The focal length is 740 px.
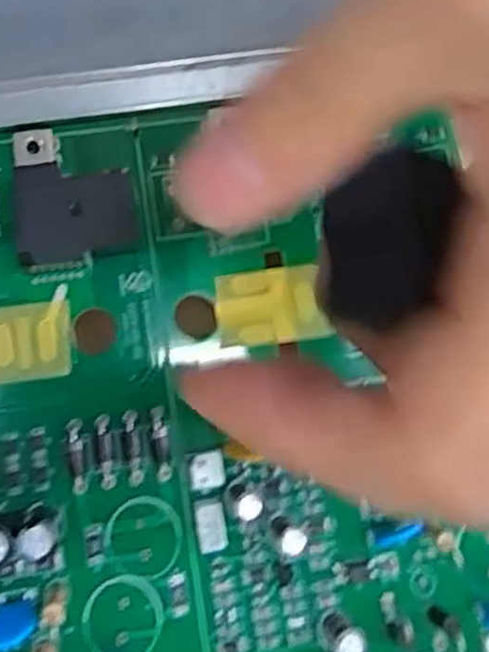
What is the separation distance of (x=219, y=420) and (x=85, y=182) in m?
0.086

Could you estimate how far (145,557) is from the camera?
0.207m

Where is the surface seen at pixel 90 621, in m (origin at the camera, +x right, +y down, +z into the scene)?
(-0.040, 0.071, 0.205)

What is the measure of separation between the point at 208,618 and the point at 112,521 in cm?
3.4

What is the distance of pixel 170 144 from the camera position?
211 millimetres

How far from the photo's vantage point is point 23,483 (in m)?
0.204

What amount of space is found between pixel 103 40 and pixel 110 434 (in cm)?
11.1

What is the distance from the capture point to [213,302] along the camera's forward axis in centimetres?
21.3

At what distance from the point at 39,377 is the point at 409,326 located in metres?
0.118

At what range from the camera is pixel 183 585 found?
20.8cm

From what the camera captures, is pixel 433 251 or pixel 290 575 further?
pixel 290 575

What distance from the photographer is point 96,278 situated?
0.681ft

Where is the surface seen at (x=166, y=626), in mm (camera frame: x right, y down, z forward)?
(-21, 72, 208)

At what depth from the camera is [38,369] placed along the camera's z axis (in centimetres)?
20.5

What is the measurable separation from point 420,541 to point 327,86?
0.471 feet

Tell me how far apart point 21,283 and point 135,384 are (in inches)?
1.66

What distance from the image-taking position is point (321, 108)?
111 millimetres

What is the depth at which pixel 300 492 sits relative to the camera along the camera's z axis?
214mm

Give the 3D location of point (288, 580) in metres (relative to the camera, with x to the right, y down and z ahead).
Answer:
(0.010, 0.062, 0.213)
